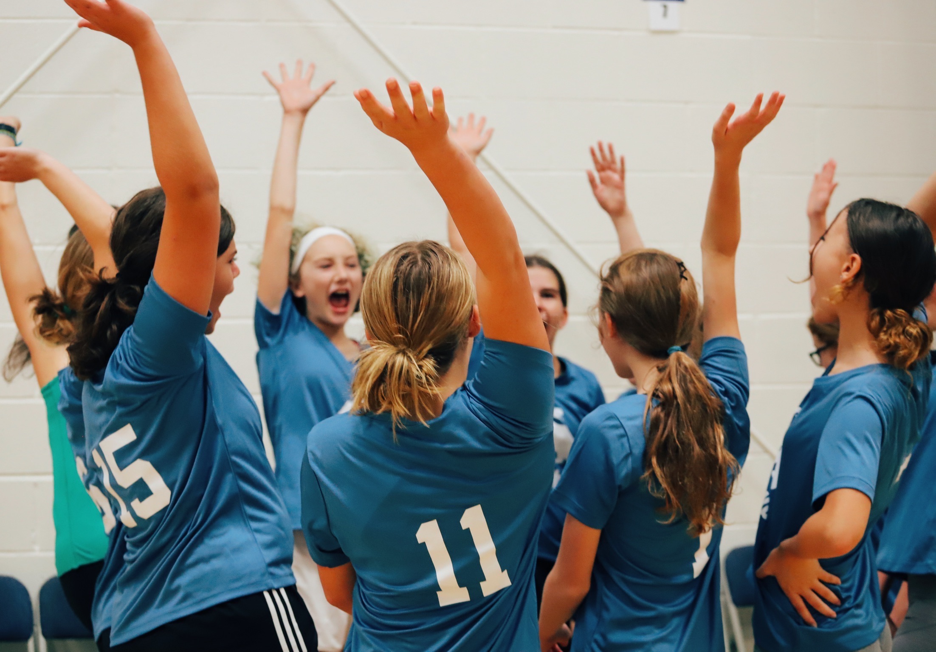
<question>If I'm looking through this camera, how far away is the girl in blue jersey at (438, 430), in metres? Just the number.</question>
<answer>1.68</answer>
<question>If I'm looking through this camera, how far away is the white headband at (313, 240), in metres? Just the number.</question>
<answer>2.87</answer>
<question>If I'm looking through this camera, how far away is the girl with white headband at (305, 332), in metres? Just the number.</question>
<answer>2.73</answer>
